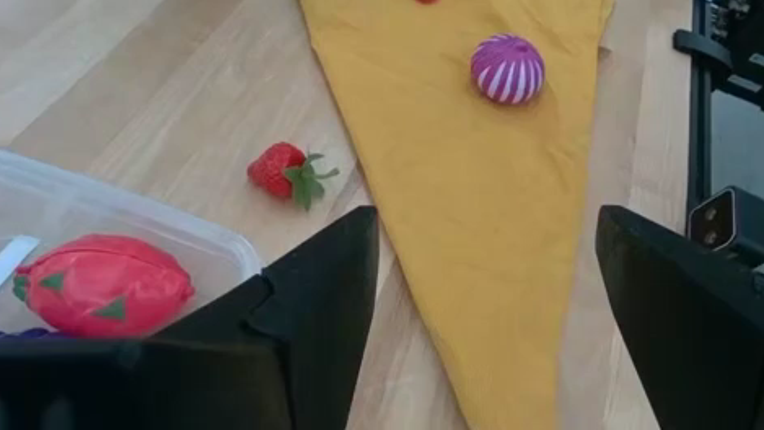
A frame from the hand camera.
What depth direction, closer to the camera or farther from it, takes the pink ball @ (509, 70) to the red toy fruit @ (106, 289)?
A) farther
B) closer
B)
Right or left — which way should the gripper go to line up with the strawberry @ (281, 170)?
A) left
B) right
A)
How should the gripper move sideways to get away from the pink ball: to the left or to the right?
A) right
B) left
B)
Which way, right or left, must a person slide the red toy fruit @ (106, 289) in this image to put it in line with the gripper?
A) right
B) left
A)
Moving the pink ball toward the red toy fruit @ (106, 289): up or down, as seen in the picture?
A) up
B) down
B)
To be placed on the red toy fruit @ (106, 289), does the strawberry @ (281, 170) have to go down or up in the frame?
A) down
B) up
A)
